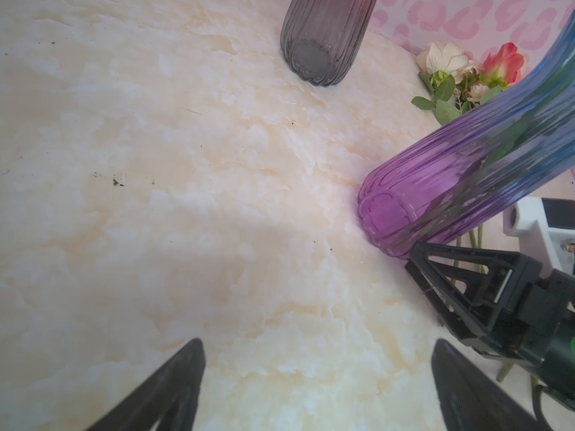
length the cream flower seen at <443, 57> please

about 3.4 inches

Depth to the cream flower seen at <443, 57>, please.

about 17.4 inches

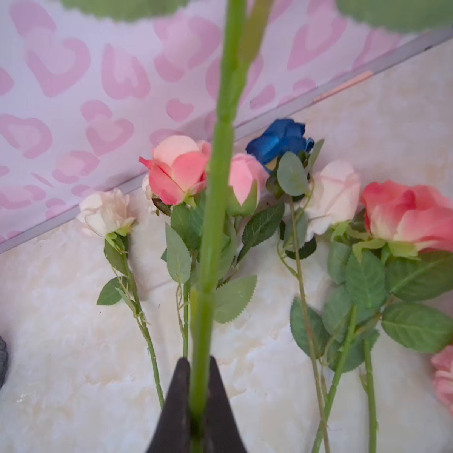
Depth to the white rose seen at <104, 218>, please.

about 12.6 inches

